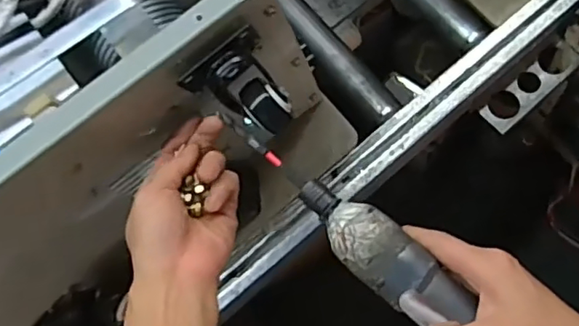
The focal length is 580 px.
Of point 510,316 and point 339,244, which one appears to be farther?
point 339,244

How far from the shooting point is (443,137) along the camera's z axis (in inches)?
43.82

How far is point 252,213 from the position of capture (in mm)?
683

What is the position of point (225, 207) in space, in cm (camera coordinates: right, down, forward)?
(-4.6, 3.3, 47.2)

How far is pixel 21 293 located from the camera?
70.6 centimetres

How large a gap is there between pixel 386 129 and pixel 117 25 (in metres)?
0.31

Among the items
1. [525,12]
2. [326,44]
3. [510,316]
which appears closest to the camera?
[510,316]

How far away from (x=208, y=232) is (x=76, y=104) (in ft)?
0.43

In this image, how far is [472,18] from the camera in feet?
2.24

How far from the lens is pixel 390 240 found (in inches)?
14.69

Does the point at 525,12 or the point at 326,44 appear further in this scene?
the point at 326,44

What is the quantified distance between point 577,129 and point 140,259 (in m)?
0.86

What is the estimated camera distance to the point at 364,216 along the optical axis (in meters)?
0.38

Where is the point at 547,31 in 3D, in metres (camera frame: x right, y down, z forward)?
(0.317, -0.160, 0.663)

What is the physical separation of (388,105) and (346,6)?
1.063 ft

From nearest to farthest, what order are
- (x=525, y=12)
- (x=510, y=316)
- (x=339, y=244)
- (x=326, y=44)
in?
(x=510, y=316)
(x=339, y=244)
(x=525, y=12)
(x=326, y=44)

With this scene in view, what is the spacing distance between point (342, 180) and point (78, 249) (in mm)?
301

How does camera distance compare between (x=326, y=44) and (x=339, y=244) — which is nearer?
(x=339, y=244)

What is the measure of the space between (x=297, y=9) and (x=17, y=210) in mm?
381

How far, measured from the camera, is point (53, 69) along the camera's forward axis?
52.5cm

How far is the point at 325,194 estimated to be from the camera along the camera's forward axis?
0.40m

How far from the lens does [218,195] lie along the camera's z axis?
0.46 meters

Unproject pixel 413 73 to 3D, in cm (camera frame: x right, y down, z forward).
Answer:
(25.4, -18.2, 115.1)
